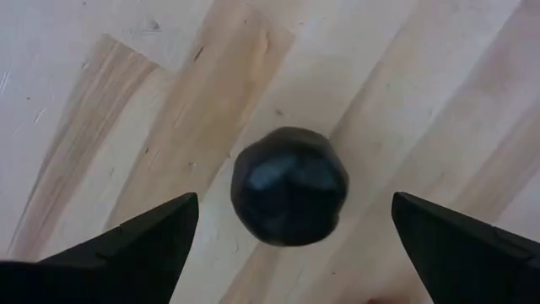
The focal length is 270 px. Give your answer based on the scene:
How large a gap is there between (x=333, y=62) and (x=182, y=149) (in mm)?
95

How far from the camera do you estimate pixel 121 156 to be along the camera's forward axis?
6.04 inches

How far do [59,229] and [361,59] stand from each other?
202 millimetres

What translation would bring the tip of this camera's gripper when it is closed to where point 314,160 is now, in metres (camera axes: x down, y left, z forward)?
(-0.016, -0.008, 0.010)

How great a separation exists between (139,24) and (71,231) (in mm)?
130

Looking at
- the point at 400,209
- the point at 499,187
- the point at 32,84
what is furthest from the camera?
the point at 499,187

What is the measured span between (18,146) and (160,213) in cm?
12.7

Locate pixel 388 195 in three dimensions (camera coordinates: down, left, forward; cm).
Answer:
(2.5, -7.1, 16.7)

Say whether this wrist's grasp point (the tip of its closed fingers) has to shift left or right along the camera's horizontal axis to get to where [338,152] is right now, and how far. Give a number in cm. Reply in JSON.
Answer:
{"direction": "right", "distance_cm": 2.8}

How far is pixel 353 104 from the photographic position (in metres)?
0.150

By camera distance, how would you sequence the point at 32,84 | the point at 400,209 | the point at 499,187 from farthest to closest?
the point at 499,187
the point at 32,84
the point at 400,209

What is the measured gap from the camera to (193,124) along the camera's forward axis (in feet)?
0.491

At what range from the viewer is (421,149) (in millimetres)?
159

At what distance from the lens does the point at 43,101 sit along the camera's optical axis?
0.468 feet

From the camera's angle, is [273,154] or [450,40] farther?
[450,40]

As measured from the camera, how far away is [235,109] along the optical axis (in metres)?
0.148

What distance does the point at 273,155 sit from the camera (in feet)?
0.393

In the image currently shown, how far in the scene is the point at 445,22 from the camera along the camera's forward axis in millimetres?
139

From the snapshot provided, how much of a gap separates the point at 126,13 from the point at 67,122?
0.067 m

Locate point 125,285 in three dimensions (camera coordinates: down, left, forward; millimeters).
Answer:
(30, 34, 62)

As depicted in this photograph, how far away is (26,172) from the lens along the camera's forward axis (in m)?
0.154

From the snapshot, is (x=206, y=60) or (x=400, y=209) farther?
(x=206, y=60)

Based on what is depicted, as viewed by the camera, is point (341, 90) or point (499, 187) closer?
point (341, 90)

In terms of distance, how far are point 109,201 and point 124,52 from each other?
86 mm

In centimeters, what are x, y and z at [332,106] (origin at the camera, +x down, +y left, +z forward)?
(-2.6, -3.3, 15.0)

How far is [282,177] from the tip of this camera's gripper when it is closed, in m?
0.012

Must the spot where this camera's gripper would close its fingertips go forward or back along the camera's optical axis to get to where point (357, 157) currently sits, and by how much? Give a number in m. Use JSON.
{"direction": "forward", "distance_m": 0.050}
